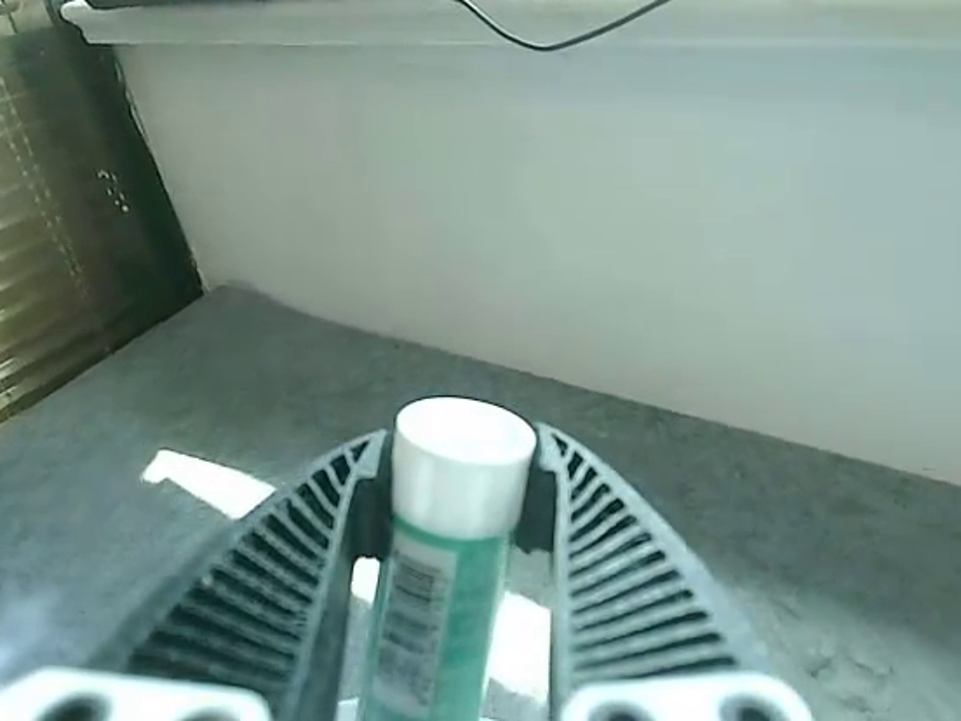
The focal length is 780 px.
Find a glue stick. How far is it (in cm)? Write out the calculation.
Location: (462, 451)
Opposite edges: (389, 556), (505, 571)
Apparent size = √((505 - 389)² + (571 - 556)²) = 117 px
Actual size ≈ 1.8 cm
Distance from the camera = focal length · actual size / apparent size = 780 · 1.8 / 117 = 12.0 cm
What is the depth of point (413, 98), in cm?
50.5
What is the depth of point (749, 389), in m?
0.473
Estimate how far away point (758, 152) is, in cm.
39.3
